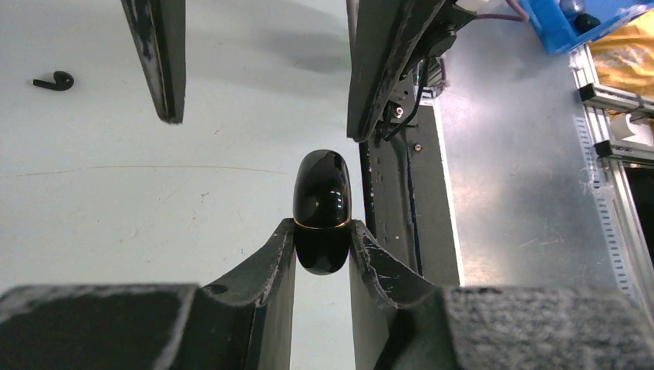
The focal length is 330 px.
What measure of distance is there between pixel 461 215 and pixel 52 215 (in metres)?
0.457

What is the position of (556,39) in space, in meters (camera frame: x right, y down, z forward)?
(0.433, -0.278, 0.627)

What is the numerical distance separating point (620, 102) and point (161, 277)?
867mm

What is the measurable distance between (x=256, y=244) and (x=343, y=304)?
11.6 cm

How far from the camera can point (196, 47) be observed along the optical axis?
374 mm

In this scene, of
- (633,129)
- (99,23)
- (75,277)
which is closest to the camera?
(75,277)

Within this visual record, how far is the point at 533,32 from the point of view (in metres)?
0.654

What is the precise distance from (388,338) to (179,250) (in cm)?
30.8

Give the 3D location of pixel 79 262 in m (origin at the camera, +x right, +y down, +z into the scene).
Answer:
(-0.216, 0.066, 0.283)

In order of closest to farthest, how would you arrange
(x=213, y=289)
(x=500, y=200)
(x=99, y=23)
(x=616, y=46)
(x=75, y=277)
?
(x=213, y=289), (x=75, y=277), (x=99, y=23), (x=500, y=200), (x=616, y=46)

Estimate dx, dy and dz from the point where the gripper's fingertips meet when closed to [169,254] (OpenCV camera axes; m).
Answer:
(-0.150, 0.046, 0.163)

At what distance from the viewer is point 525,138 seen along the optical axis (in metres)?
0.557

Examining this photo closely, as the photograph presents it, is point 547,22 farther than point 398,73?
Yes

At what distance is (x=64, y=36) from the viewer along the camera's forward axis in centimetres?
32.3

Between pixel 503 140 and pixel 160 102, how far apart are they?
550 millimetres

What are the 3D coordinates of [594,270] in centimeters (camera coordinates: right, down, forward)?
(43.4, 13.9, 53.8)

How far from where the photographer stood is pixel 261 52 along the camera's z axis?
405mm

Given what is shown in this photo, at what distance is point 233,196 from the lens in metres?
0.348

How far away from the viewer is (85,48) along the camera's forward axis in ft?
1.077

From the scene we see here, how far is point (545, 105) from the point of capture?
60.5cm

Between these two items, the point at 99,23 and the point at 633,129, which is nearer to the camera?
the point at 99,23

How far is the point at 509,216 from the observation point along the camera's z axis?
0.494m

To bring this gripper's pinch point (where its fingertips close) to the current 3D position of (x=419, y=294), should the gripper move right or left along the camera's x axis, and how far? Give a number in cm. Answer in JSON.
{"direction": "right", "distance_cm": 2.1}

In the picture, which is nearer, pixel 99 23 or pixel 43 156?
pixel 43 156

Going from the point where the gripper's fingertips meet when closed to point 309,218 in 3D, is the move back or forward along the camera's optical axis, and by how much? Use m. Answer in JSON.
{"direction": "back", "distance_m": 0.027}

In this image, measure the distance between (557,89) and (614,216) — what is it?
257 mm

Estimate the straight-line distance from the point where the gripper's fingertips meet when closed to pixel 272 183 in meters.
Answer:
0.229
